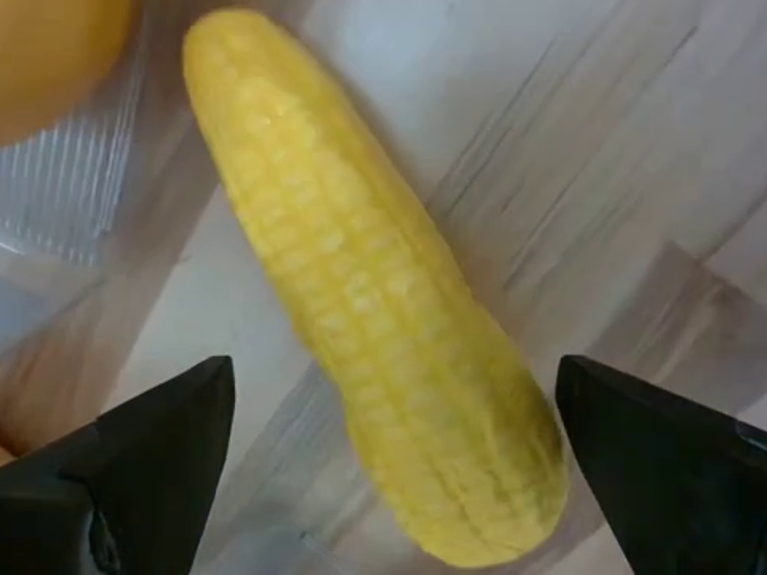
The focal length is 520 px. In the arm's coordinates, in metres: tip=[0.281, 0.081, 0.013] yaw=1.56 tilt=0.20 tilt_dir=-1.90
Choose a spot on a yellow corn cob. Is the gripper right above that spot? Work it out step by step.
Yellow corn cob: at (376, 320)
Where the gripper would land: (396, 383)
Offset right in the image ~ -0.003 m
Offset up in the image ~ 0.018 m
Image right, in the arm's axes = (cos(yaw), sin(yaw)) = (cos(1.56), sin(1.56)) = (0.011, 1.000)
Image up, in the arm's axes = (-sin(yaw), cos(yaw)) = (-1.000, 0.011)
Move = offset right * image right + offset up * image up = -0.003 * (0.011, 1.000) + 0.018 * (-1.000, 0.011) = (-0.018, -0.003) m
Goal = tip + move = (0.281, 0.081) + (-0.018, -0.003) = (0.263, 0.078) m
Distance to move = sqrt((-0.018)**2 + (-0.003)**2) = 0.018 m
Lined up (within 0.02 m)? 0.018 < 0.02, so yes
